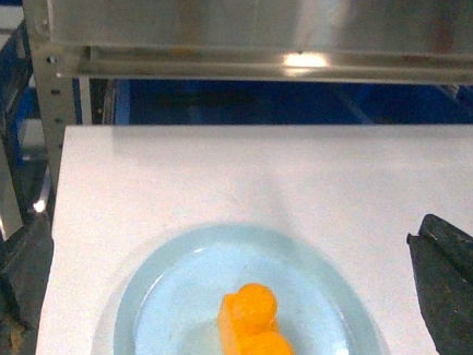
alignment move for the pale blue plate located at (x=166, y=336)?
Pointing the fingers straight at the pale blue plate located at (x=166, y=336) calls for a shift of 0.9 inches to the left and 7.9 inches down.
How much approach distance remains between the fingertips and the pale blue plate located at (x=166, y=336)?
The approach depth from the fingertips to the pale blue plate located at (x=166, y=336) is about 4.6 inches.
